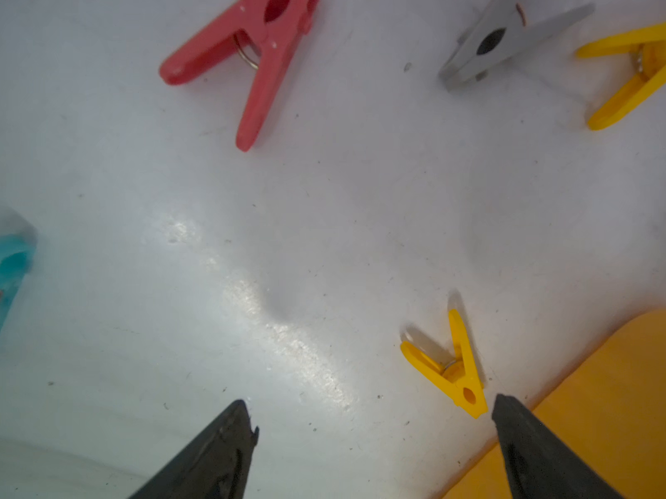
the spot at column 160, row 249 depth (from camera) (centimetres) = 11.6
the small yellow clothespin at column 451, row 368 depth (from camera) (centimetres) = 13.4
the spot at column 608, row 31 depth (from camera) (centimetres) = 9.7
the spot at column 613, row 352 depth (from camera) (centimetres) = 13.0
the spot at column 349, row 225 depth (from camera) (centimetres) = 11.6
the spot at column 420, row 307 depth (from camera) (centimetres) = 12.8
